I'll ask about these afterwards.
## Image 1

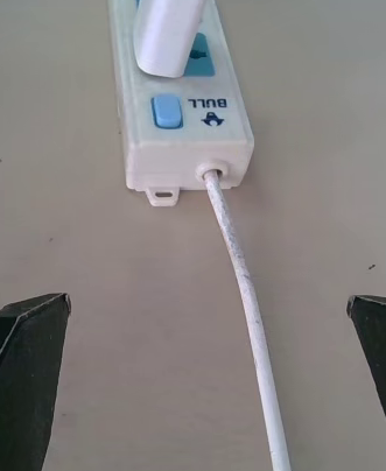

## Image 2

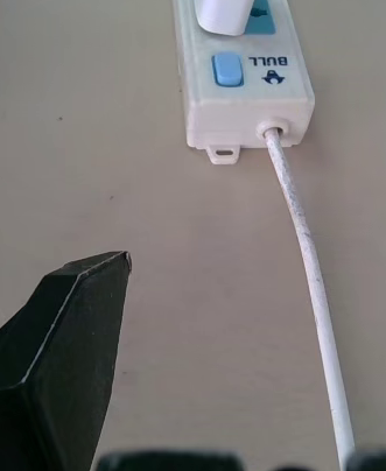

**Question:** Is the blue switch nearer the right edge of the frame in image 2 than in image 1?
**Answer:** yes

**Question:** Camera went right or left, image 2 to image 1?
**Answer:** right

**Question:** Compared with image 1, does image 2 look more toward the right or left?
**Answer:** left

